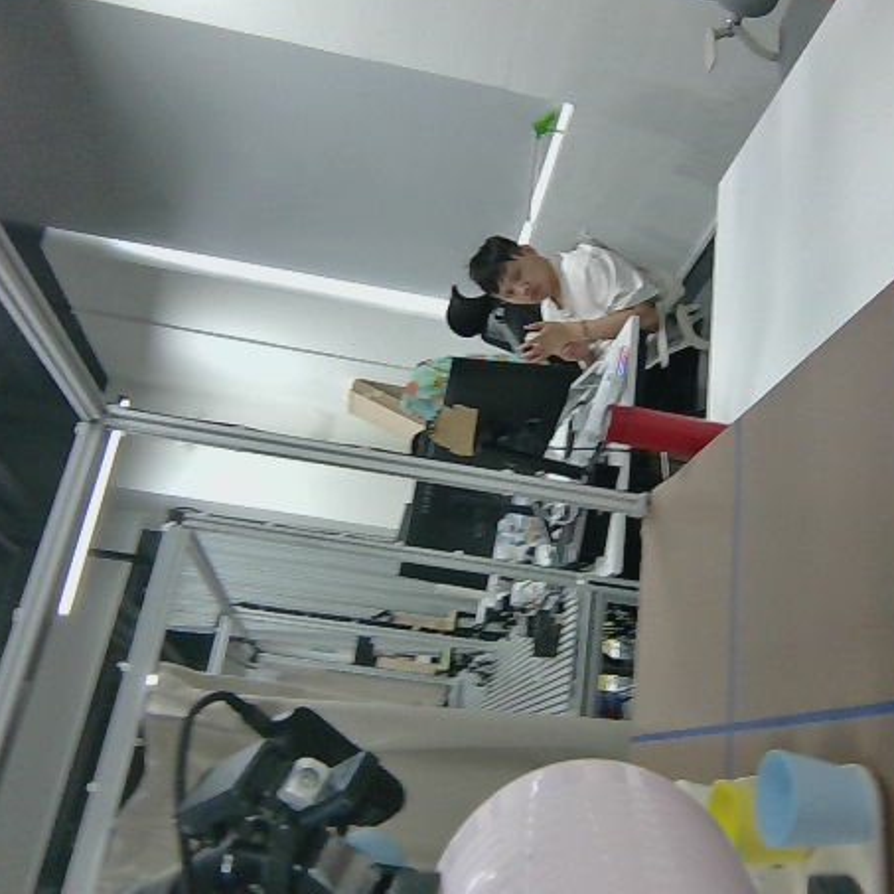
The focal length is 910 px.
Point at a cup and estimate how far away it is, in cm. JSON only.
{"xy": [814, 804], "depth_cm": 73.3}
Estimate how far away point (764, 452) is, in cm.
113.7
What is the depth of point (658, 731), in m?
1.348
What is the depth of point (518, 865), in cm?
15.6
